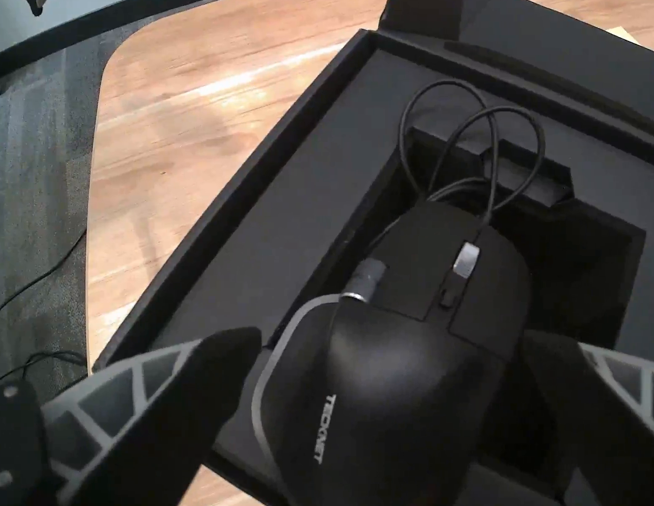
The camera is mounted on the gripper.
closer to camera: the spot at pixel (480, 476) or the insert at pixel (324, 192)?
The spot at pixel (480, 476).
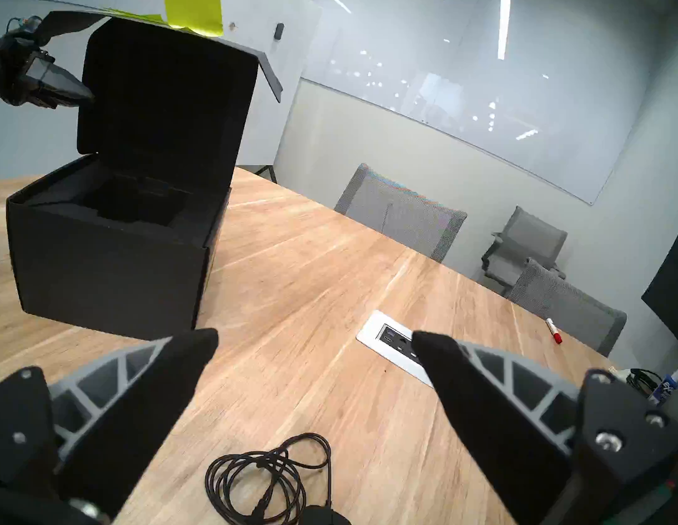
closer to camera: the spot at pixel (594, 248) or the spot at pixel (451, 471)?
The spot at pixel (451, 471).
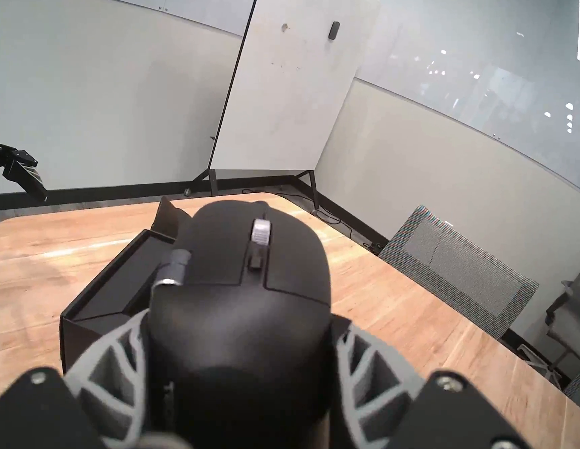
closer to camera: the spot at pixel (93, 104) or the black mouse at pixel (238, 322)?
The black mouse at pixel (238, 322).
